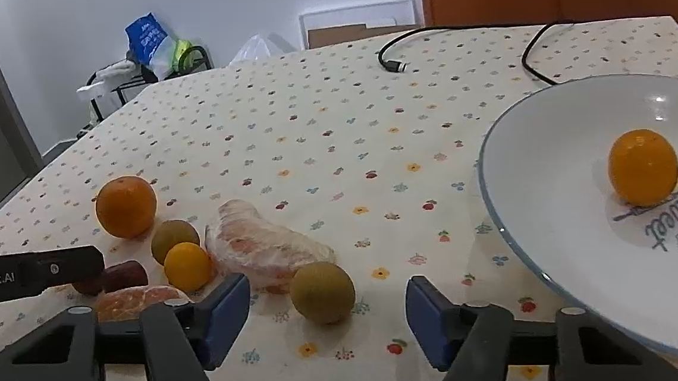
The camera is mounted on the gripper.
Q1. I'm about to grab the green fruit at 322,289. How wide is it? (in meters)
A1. Around 0.027 m, I'd say.

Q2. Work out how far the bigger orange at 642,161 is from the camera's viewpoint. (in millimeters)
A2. 169 mm from the camera.

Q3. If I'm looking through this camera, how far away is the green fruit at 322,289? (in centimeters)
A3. Somewhere near 17.4 cm.

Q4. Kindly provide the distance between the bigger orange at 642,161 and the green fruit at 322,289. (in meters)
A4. 0.158 m

